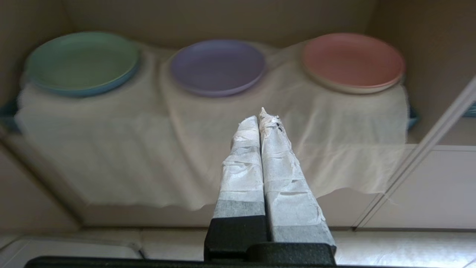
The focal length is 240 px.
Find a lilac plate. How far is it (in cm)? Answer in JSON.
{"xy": [219, 66], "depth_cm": 52.5}
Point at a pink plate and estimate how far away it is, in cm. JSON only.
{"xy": [353, 61], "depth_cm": 52.6}
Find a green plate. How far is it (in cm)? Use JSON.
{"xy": [83, 59], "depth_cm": 50.7}
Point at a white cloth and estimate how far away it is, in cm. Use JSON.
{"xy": [179, 149], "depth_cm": 45.3}
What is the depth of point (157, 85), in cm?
48.1
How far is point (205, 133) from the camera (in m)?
0.44
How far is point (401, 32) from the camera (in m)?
0.52
